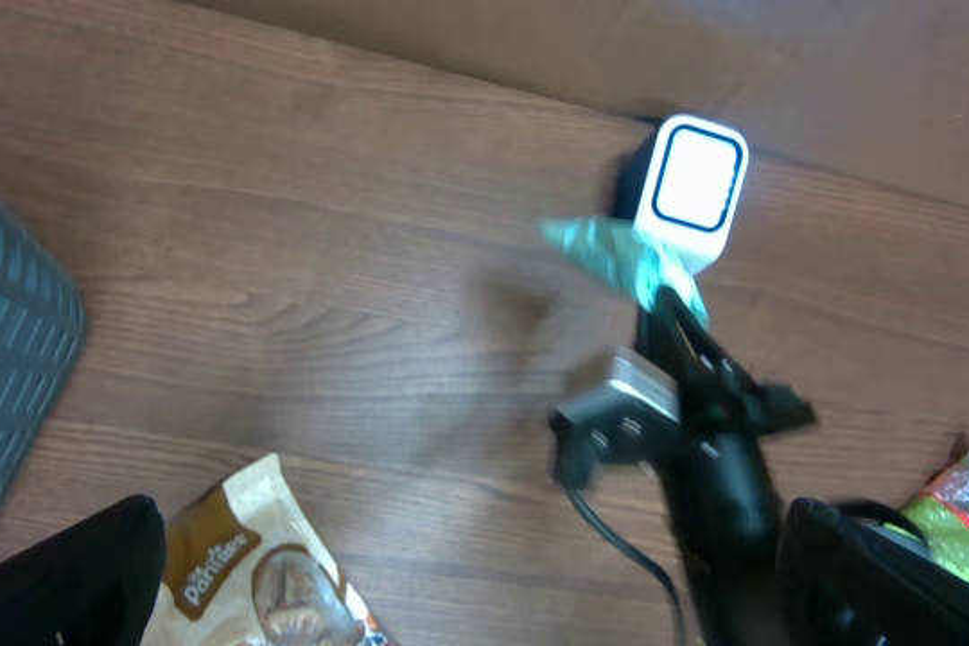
Measured against the claw, the tan bag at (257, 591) lies left.
In the gripper frame, the vertical correction needed to align with the tan bag is two hundred seventy millimetres down.
Projected onto the approach axis, the distance from the fingertips to the tan bag comes to two hundred eight millimetres.
